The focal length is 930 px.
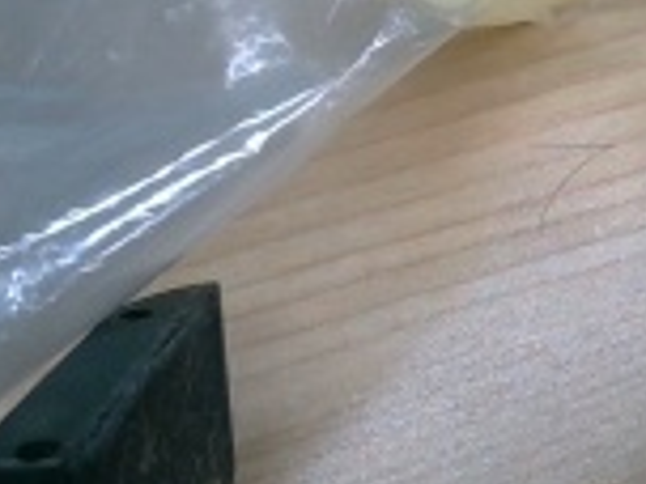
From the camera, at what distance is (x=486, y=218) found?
12.3 cm

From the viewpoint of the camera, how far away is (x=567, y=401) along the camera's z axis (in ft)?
0.357

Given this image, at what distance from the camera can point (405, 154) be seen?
131 millimetres

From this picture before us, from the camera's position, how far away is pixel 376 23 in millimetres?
106

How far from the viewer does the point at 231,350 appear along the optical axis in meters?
0.118

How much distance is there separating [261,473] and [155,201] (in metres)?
0.035

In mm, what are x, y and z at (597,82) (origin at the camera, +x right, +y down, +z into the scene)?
(41, -23, 134)

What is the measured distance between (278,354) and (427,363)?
0.019 m

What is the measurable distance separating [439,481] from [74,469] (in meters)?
0.052

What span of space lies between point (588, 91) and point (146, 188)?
2.71 inches

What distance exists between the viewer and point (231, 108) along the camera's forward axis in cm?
10.3

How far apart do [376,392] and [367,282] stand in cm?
1.5

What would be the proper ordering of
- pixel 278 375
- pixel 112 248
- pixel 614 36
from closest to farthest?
pixel 112 248 → pixel 278 375 → pixel 614 36

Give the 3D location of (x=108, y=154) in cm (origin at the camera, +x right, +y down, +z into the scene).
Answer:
(-2.2, -0.9, 10.3)

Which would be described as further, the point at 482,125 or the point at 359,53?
the point at 482,125

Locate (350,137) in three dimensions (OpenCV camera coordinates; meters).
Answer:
(0.004, -0.015, 0.134)

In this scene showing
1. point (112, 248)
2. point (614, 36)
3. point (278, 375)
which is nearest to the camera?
point (112, 248)

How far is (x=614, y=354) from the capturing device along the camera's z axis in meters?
0.111

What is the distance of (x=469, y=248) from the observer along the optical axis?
0.121m

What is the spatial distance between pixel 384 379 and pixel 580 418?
2.4cm

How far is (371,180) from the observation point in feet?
0.423

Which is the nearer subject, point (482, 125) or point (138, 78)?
point (138, 78)

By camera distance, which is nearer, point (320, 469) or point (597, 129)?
point (320, 469)
